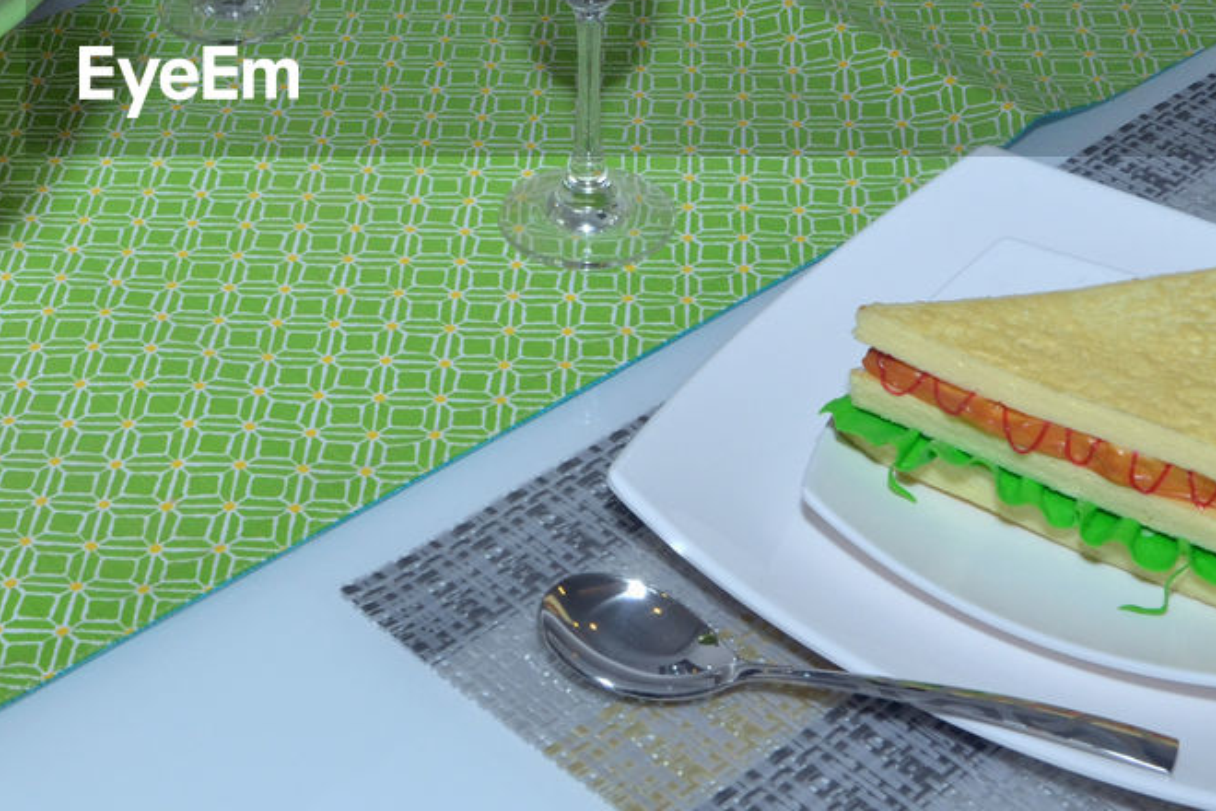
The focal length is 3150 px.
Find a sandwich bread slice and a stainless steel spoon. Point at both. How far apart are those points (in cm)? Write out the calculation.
Sandwich bread slice: pixel (1152, 428), depth ≈ 87.8 cm
Stainless steel spoon: pixel (701, 666), depth ≈ 88.0 cm
Gap in the image plane ≈ 14.2 cm
Depth gap = 88.0 - 87.8 = 0.2 cm
Total distance = √(gap in the image plane² + depth gap²) = √(14.2² + 0.2²) = 14.2 cm
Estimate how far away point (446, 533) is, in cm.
94.5
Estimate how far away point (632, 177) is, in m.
1.106
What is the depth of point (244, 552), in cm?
93.9
